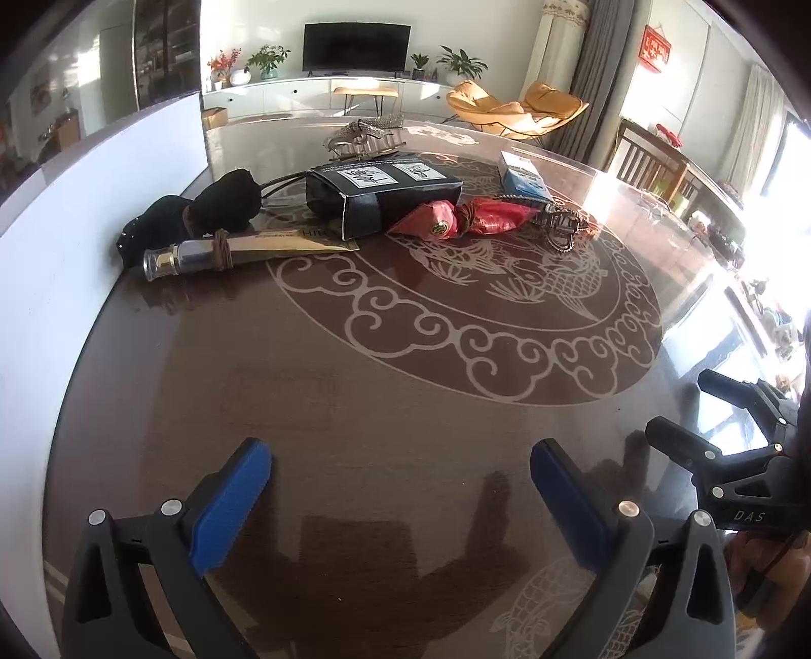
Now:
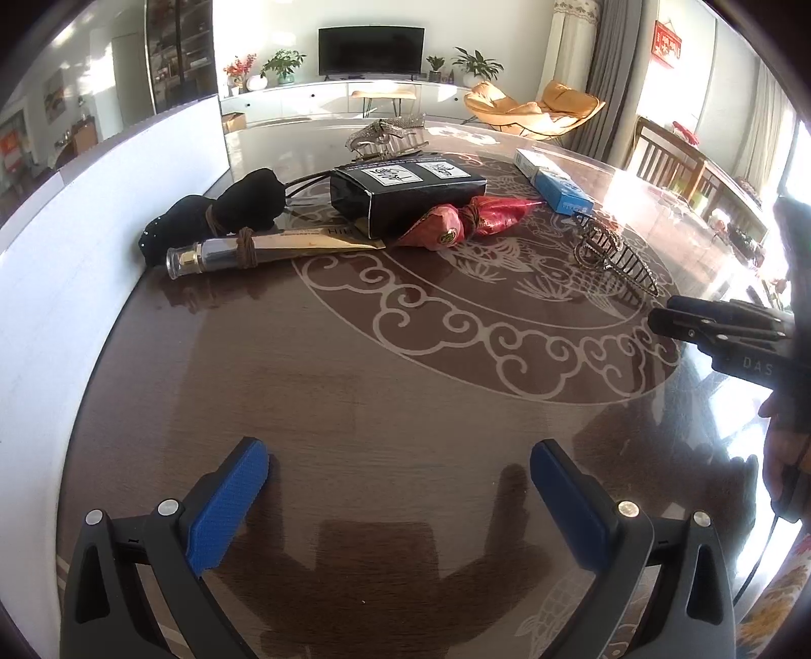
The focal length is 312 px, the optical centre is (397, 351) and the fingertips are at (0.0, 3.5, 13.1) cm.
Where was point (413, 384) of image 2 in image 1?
[384, 387]
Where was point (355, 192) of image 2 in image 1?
[330, 193]
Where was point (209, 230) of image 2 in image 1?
[186, 231]
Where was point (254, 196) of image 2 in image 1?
[230, 198]
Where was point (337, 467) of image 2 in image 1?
[313, 467]
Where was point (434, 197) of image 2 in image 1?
[408, 200]
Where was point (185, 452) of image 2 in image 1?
[164, 456]
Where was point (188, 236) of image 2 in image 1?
[165, 238]
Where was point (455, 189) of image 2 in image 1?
[430, 191]
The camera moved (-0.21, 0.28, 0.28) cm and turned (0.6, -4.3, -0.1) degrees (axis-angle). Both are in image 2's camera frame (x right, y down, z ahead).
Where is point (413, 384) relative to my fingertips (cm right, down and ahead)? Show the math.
Same point in image 1: (384, 387)
Lens distortion: small
Corrected for the turn = (384, 387) rotated by (-0.6, 4.3, 0.1) degrees = (407, 390)
Disparity in x = 407 - 413 = -6 px, too small to triangulate
Depth by eye ≈ 13.8 cm
Right of the camera = (x - centre x) * depth / focal length = (413 - 397) * 13.8 / 312 = 0.7 cm
Down from the camera = (y - centre y) * depth / focal length = (384 - 351) * 13.8 / 312 = 1.5 cm
From the fingertips = (right, down, depth) - fingertips = (0.7, 1.5, 13.8) - (0.0, 3.5, 13.1) = (0.7, -2.0, 0.7) cm
Would closing now pinch that exact spot? maybe
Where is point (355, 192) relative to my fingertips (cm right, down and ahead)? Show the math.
Same point in image 1: (330, 193)
Lens distortion: too large to triangulate
Depth by eye ≈ 18.3 cm
Right of the camera ≈ -2.7 cm
Down from the camera ≈ -10.4 cm
From the fingertips = (right, down, depth) - fingertips = (-2.7, -10.4, 18.3) - (0.0, 3.5, 13.1) = (-2.7, -13.9, 5.2) cm
Would closing now pinch that exact spot? no
